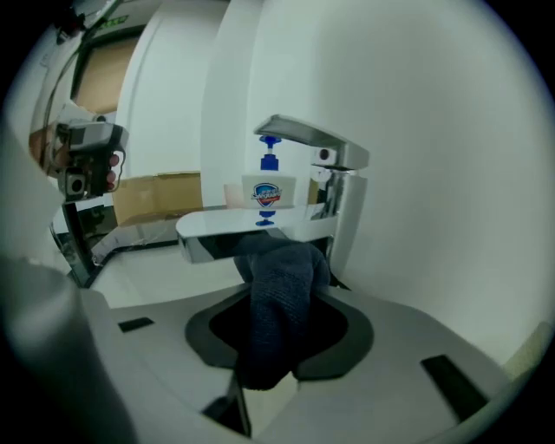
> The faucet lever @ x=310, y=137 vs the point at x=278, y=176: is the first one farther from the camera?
No
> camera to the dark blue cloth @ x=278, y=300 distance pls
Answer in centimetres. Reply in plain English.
In camera coordinates, the dark blue cloth @ x=278, y=300 has a depth of 7.0 cm.
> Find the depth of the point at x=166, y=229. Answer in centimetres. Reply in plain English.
The depth of the point at x=166, y=229 is 29.4 cm.
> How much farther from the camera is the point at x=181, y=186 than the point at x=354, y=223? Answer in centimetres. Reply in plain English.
Seen from the camera, the point at x=181, y=186 lies further off than the point at x=354, y=223 by about 57.4 cm.
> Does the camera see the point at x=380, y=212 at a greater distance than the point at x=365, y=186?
Yes
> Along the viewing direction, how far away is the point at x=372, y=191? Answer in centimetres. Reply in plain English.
The point at x=372, y=191 has a depth from the camera of 14.5 cm.
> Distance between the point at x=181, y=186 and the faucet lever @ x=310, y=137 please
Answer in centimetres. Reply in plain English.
Going straight from the point at x=181, y=186 to the faucet lever @ x=310, y=137 covers 88.3 cm.
